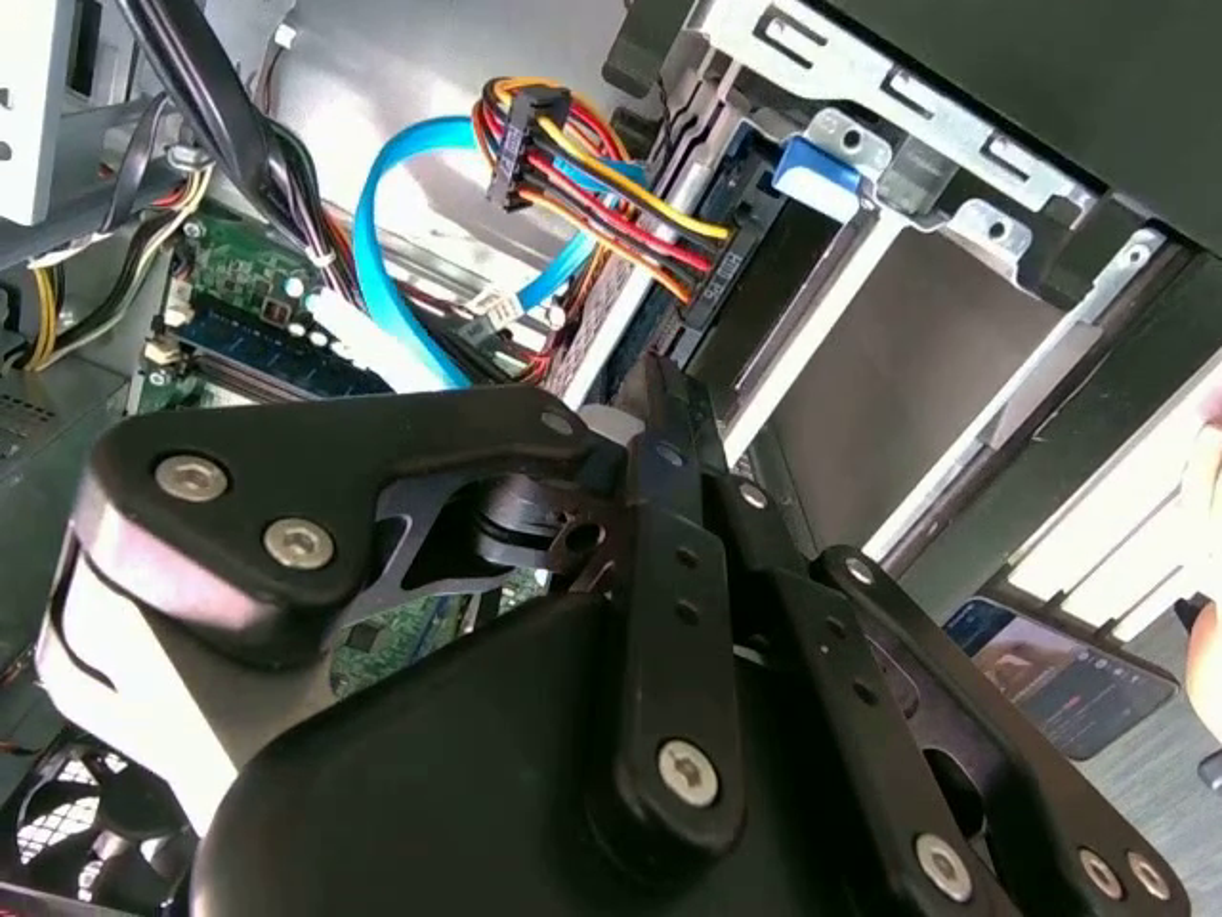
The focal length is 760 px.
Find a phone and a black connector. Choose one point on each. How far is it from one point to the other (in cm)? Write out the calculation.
Phone: pixel (1079, 688), depth ≈ 42.6 cm
Black connector: pixel (537, 104), depth ≈ 14.5 cm
Offset in the image plane ≈ 34.6 cm
Depth offset = 42.6 - 14.5 = 28.1 cm
Total distance = sqrt(offset in the image plane^2 + depth offset^2) = sqrt(34.6^2 + 28.1^2) = 44.6 cm
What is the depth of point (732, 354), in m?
0.17
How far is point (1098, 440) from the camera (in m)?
0.16
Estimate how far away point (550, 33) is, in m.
0.27
